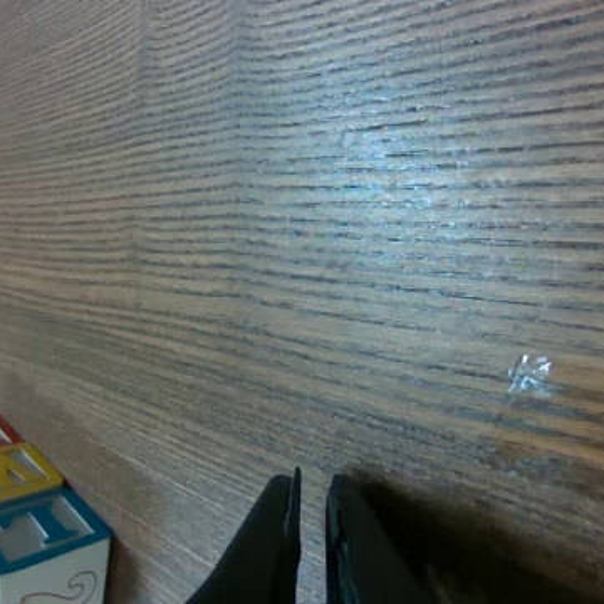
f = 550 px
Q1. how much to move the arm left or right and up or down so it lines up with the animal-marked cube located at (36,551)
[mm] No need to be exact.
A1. The alignment correction needed for the animal-marked cube located at (36,551) in the gripper's frame is 72 mm to the left and 46 mm down.

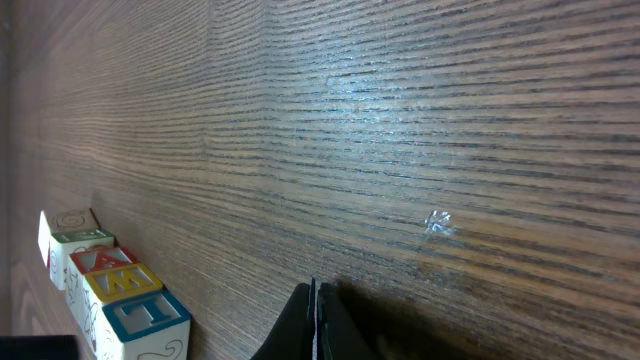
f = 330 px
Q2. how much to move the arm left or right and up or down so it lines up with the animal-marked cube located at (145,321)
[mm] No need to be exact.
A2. The alignment correction needed for the animal-marked cube located at (145,321) in the gripper's frame is 77 mm to the left and 47 mm down.

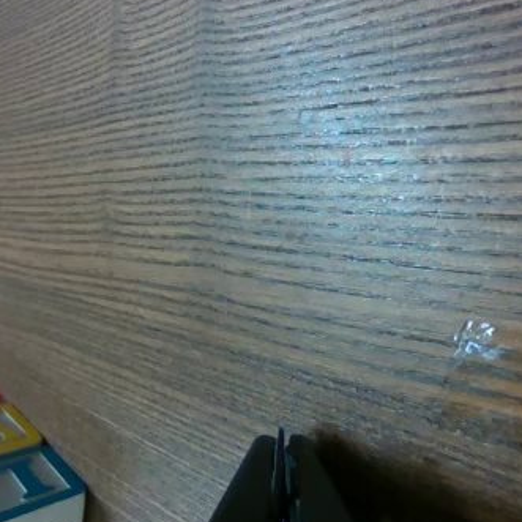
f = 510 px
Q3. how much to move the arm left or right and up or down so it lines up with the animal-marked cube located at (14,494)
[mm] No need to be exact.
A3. The alignment correction needed for the animal-marked cube located at (14,494) in the gripper's frame is 77 mm to the left and 46 mm down.

